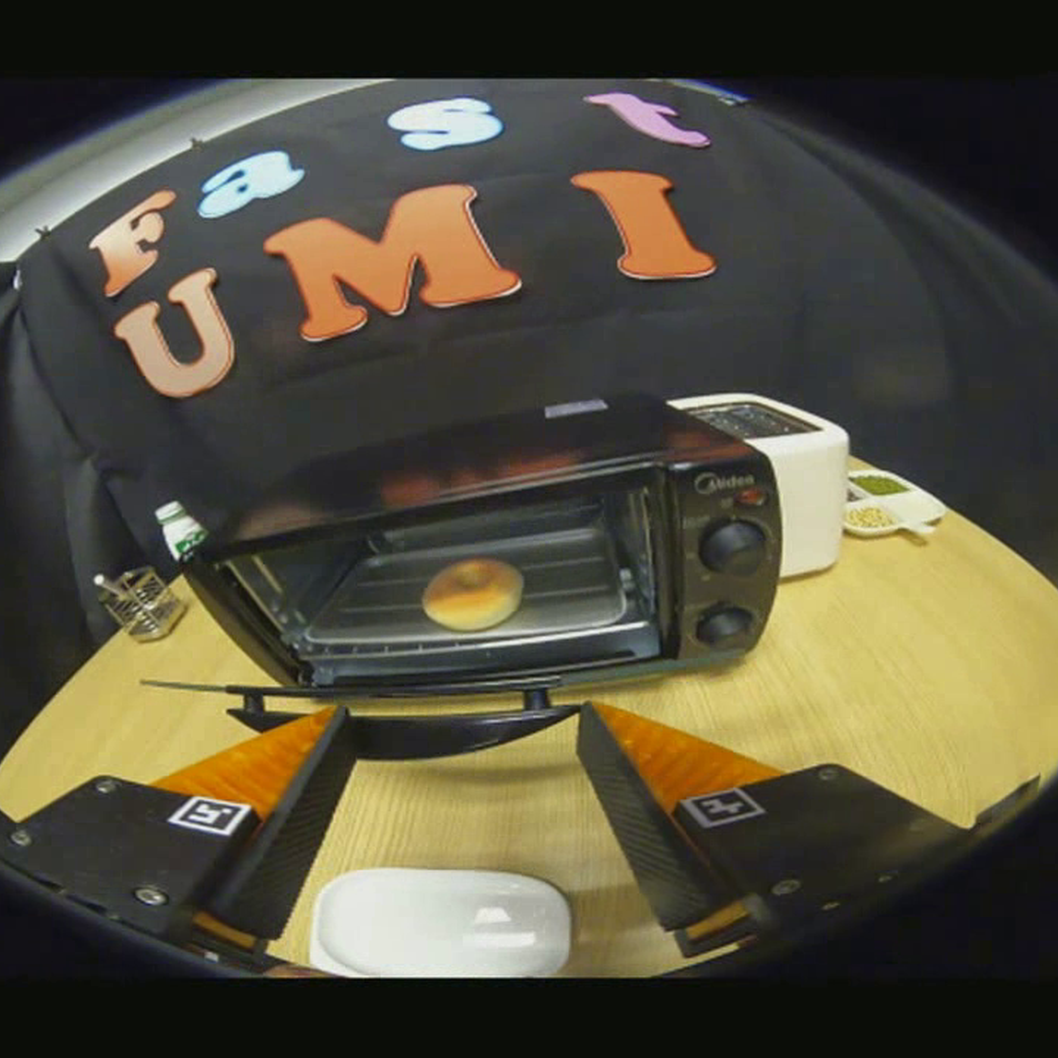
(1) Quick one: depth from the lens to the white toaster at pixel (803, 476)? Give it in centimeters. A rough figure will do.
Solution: From the lens, the white toaster at pixel (803, 476) is about 30cm away.
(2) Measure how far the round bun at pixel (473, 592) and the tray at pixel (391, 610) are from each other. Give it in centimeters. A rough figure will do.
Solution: In the real scene, the round bun at pixel (473, 592) and the tray at pixel (391, 610) are separated by 8cm, point to point.
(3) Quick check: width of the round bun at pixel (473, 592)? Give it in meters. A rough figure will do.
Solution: For the round bun at pixel (473, 592), the width is 0.07m.
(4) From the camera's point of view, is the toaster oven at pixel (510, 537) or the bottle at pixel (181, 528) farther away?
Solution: In this photo, of the bottle at pixel (181, 528) and the toaster oven at pixel (510, 537), the more distant one is the bottle.
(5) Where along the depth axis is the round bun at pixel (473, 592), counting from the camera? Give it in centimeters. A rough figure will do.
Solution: The round bun at pixel (473, 592) sits 33cm from the camera.
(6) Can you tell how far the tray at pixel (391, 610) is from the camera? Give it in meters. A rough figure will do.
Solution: From the lens, the tray at pixel (391, 610) is about 0.37m away.
